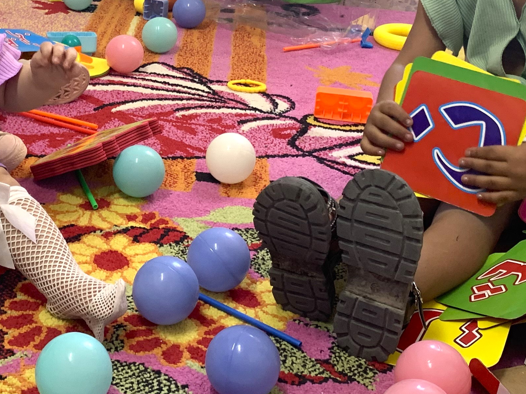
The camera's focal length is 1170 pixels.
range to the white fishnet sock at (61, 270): 1172 mm
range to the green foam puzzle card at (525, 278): 1179 mm
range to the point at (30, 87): 1298 mm
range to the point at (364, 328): 1127 mm
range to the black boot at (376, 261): 1092 mm
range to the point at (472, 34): 1394 mm
